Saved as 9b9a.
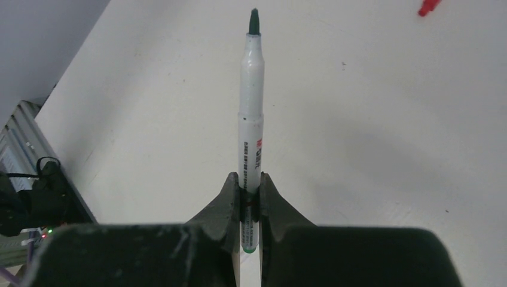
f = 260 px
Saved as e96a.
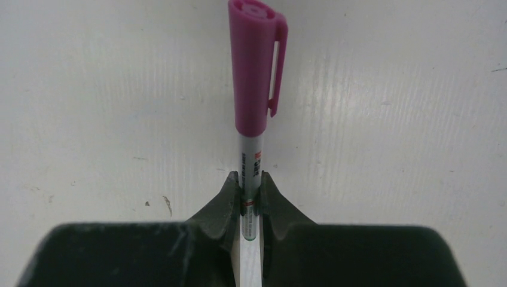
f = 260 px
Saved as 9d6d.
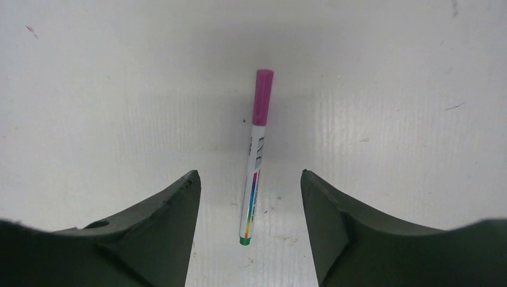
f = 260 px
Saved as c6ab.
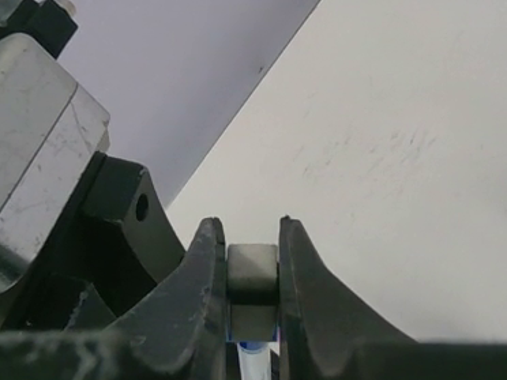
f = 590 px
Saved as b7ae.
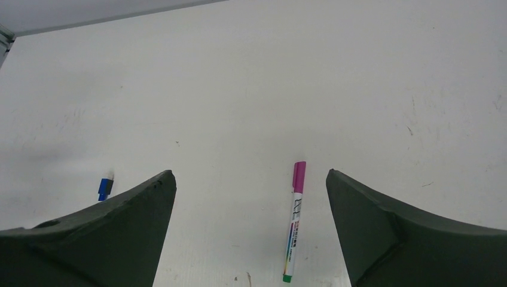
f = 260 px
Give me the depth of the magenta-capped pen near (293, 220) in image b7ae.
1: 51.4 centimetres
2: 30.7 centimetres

2

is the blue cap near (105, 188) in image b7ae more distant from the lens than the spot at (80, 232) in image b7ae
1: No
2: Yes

2

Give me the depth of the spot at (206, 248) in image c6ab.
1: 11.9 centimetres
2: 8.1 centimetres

1

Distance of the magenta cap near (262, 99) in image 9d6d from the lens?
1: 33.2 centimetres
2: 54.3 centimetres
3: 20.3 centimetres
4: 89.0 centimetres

3

